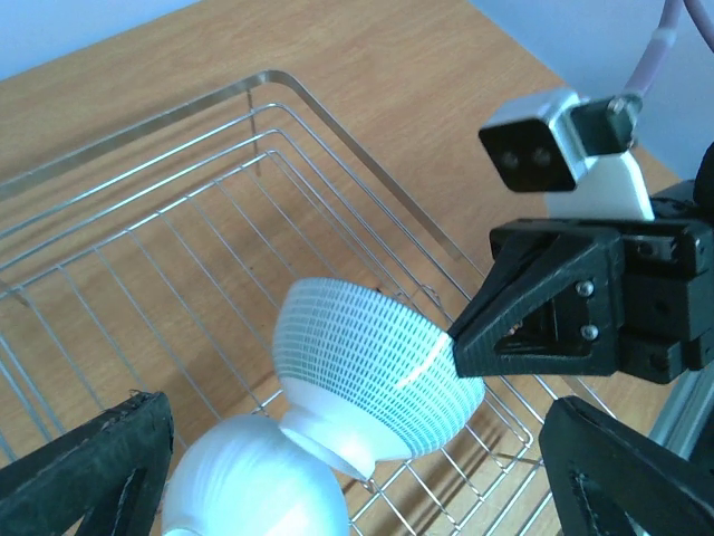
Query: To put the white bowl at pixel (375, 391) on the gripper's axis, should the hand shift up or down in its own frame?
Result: Down.
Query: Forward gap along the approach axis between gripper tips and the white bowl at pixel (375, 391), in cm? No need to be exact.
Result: 7 centimeters.
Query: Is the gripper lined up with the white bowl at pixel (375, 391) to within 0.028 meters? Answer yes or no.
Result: No.
